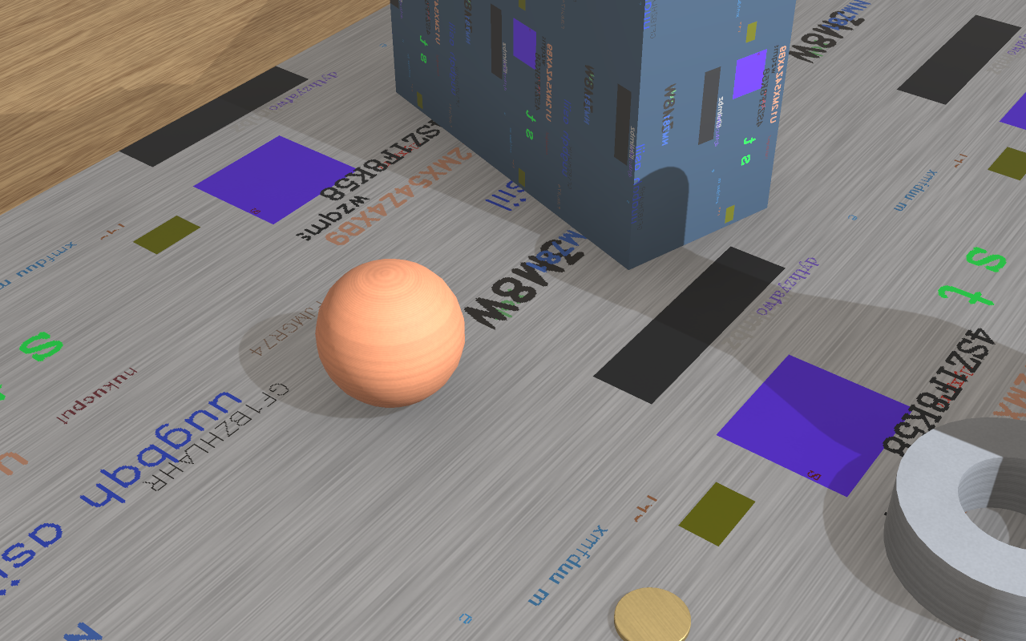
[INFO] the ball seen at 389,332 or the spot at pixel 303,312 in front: The ball seen at 389,332.
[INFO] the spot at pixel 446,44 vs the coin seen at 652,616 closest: The coin seen at 652,616.
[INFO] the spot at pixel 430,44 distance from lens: 0.49 meters.
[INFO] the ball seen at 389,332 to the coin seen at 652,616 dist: 0.10 meters.
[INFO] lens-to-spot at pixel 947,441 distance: 0.35 meters.
